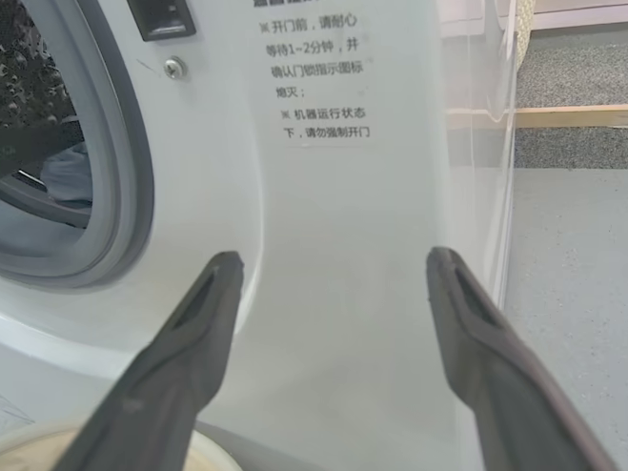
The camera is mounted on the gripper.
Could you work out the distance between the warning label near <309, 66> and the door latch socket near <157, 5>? About 6.7 cm
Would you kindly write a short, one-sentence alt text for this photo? Two dark gripper fingers reach toward the front of a white washing machine with printed Chinese instructions.
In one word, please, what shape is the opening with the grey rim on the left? Round
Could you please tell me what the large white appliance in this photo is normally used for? Washing laundry
